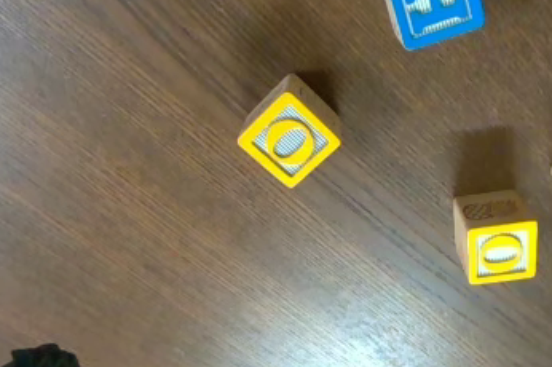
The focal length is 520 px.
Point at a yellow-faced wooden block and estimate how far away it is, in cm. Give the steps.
Pixel: (493, 220)
Edges: (492, 194), (501, 281)
Size in pixels = √((501 − 492)² + (281 − 194)²) = 87 px
Actual size ≈ 4.0 cm
Depth = focal length × actual size / size in pixels = 520 × 4.0 / 87 = 23.9 cm
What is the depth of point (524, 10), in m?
0.214
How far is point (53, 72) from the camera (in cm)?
22.5
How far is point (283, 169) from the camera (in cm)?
21.2
